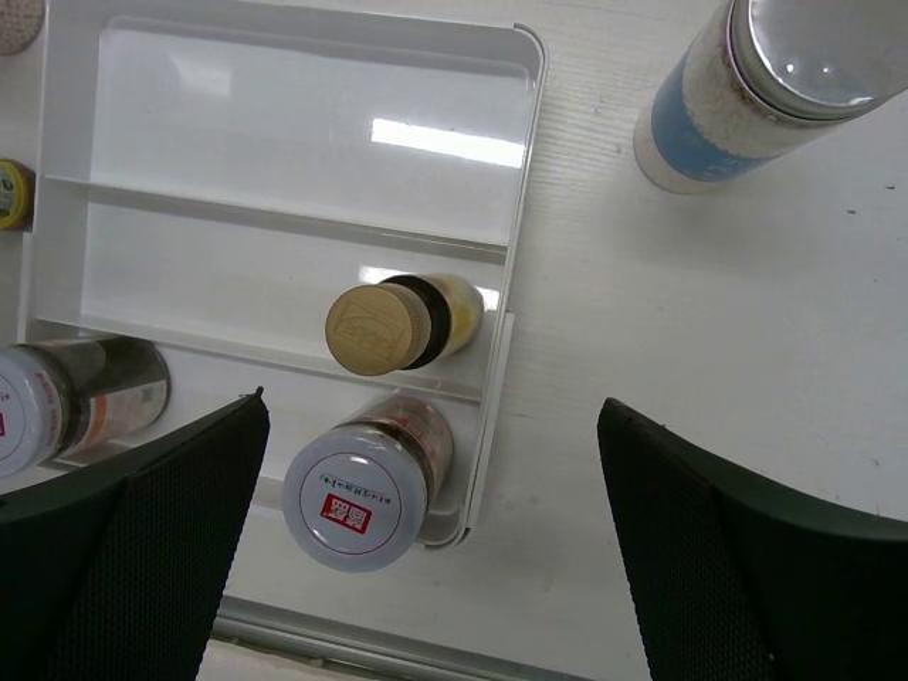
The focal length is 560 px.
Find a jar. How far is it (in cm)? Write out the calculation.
Position in the image: (361, 488)
Edges: (305, 447), (427, 510)
Apparent span = sqrt((427 - 305)^2 + (510 - 447)^2) = 137 px
Actual span ≈ 5.8 cm
Depth = focal length * actual span / apparent span = 560 * 5.8 / 137 = 23.7 cm
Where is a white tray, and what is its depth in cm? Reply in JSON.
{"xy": [250, 162], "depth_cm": 32.1}
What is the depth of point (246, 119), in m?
0.318
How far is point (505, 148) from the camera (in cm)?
30.4
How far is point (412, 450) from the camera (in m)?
0.244
